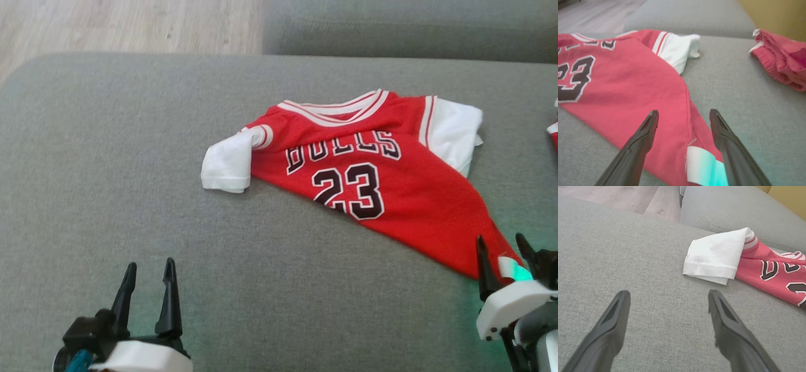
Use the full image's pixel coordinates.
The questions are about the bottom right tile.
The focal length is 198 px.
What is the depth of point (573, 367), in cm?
6.2
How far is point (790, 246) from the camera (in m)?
0.620
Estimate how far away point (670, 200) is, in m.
1.864
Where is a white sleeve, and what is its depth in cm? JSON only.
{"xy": [714, 255], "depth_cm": 25.3}
